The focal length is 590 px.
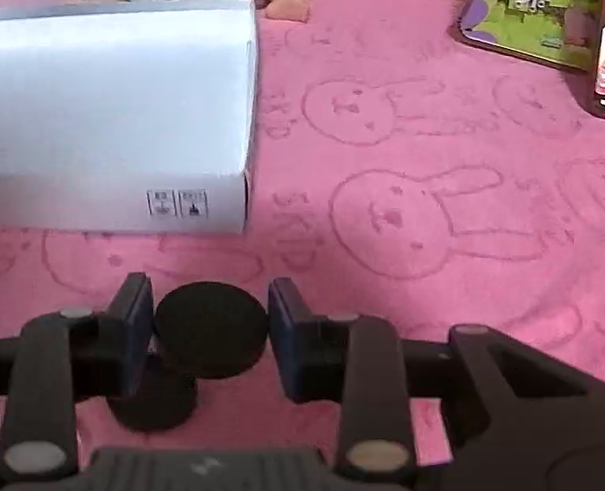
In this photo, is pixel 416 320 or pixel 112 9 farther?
pixel 112 9

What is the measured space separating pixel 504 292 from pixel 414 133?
130 millimetres

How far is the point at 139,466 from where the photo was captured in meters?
0.06

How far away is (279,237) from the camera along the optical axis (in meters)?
0.27

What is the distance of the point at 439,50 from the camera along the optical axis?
43.2 cm

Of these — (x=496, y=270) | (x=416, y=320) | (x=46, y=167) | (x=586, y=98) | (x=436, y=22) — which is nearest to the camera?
(x=416, y=320)

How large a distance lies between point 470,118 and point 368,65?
0.306ft

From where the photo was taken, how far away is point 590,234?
10.98 inches

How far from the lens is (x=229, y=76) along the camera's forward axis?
0.38 m

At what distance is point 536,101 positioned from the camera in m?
0.38

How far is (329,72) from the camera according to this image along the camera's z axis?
0.40m

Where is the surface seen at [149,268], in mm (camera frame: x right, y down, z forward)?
(-67, 11, 255)

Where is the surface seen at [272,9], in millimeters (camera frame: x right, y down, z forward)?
(-22, -195, 460)

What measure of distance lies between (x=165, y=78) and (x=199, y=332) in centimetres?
29.0

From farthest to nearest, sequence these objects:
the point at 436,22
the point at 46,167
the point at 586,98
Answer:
the point at 436,22 > the point at 586,98 > the point at 46,167

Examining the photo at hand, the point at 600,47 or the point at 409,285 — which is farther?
the point at 600,47

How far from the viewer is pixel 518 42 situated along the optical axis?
0.42 m

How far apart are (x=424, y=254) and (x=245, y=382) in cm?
10.5

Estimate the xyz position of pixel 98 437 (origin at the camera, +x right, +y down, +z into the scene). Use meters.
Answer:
(-0.069, 0.070, 0.191)

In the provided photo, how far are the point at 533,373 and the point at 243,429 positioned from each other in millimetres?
137

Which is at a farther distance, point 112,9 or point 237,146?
point 112,9

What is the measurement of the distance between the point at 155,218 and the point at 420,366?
190 millimetres

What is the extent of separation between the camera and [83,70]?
381mm
